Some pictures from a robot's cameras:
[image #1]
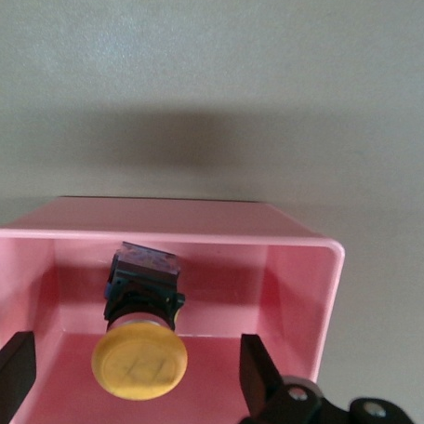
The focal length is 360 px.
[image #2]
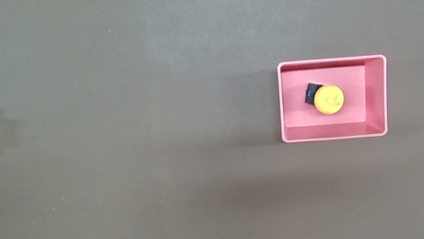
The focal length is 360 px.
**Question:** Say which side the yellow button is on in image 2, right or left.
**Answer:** right

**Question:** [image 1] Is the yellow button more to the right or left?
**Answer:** left

